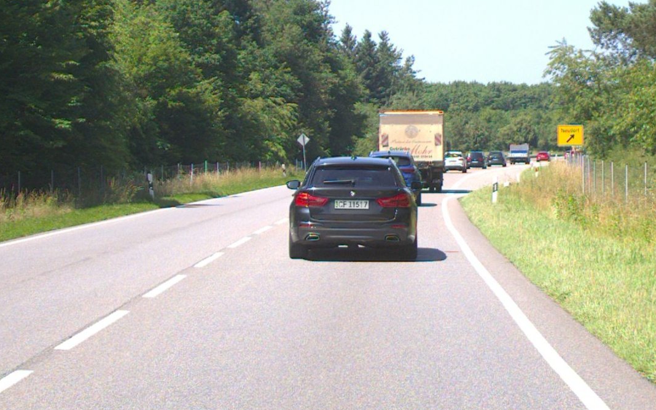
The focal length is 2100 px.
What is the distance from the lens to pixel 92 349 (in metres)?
16.3

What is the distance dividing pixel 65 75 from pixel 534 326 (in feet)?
133

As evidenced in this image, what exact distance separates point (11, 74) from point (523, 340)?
4367cm

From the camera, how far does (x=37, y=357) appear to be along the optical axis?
51.0ft

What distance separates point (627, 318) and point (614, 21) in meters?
42.5

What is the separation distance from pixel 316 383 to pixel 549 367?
1.98 metres

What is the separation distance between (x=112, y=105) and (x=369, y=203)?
1840 inches

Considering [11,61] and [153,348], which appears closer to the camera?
[153,348]

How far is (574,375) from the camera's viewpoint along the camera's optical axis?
47.2 ft

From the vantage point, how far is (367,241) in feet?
95.1

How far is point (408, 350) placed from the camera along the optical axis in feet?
53.5

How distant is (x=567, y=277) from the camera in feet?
78.4

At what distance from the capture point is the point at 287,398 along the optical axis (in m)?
13.1

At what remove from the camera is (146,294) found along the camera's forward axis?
22.5 metres

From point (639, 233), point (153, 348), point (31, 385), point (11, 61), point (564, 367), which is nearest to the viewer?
point (31, 385)

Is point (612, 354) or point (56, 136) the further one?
point (56, 136)

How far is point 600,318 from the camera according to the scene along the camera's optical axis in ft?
63.1

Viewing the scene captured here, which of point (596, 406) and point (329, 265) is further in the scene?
point (329, 265)

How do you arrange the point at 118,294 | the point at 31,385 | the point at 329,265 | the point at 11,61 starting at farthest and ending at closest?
the point at 11,61, the point at 329,265, the point at 118,294, the point at 31,385

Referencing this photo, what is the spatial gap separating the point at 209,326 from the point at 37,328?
1.49 metres

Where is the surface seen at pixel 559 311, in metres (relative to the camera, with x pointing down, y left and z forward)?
(1.02, -2.22, 20.18)

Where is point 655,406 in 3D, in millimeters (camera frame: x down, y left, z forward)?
(1212, -1990, 12755)

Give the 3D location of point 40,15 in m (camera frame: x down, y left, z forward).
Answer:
(-5.14, 7.84, 57.60)
